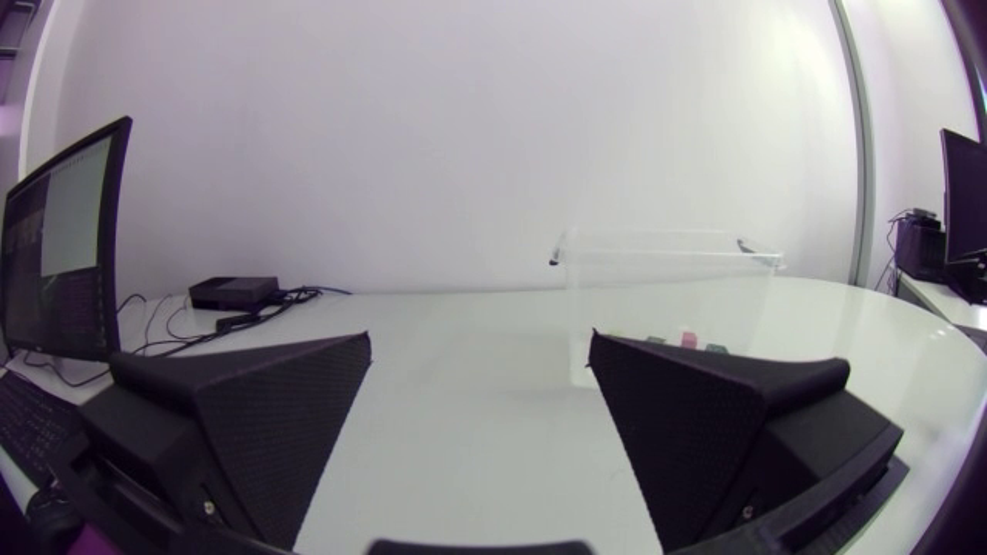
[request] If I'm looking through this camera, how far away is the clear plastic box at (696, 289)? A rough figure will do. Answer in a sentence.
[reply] The z-distance from the camera to the clear plastic box at (696, 289) is 0.33 metres.
